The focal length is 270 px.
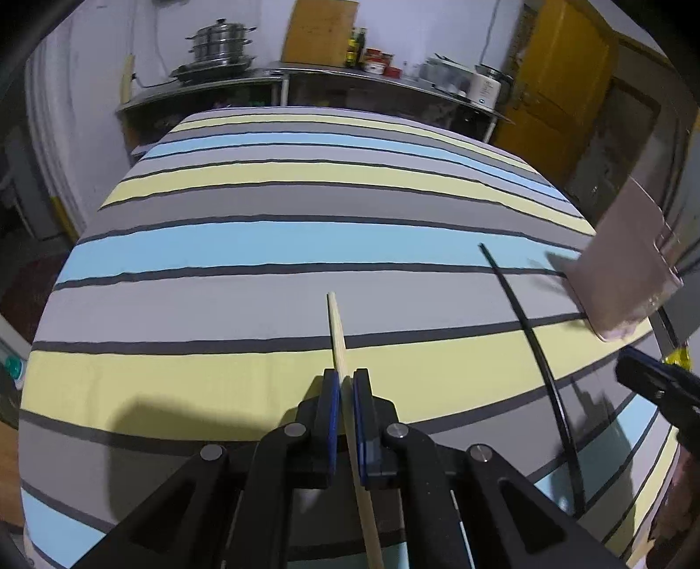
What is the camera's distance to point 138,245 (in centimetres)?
15.7

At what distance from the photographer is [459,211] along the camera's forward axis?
25.0cm

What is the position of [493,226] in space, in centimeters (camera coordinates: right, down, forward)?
(14.7, -6.2, 24.7)

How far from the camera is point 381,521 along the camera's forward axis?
85 millimetres

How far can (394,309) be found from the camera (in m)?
0.16

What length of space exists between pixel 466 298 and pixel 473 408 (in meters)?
0.08

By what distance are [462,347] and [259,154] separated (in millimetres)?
271

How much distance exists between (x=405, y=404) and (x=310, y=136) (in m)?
0.33

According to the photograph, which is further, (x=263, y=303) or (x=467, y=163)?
(x=467, y=163)

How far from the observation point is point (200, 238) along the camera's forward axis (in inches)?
6.71

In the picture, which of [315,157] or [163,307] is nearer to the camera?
[163,307]

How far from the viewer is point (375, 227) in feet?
0.67

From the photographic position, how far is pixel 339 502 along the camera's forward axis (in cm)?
8.9

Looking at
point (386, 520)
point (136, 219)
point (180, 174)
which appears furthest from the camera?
point (180, 174)

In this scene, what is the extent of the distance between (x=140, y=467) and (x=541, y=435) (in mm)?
224

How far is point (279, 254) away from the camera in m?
0.17

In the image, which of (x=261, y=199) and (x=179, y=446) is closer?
(x=179, y=446)

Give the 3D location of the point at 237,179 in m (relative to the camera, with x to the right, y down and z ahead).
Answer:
(-0.104, -0.100, 0.225)

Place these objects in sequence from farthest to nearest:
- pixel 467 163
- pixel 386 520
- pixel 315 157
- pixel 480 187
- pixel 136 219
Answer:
pixel 467 163, pixel 480 187, pixel 315 157, pixel 136 219, pixel 386 520

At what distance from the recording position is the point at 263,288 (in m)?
0.15

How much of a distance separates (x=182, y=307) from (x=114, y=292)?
60 millimetres

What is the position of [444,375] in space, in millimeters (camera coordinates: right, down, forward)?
(52, 49, 137)

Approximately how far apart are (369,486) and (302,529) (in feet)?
0.18
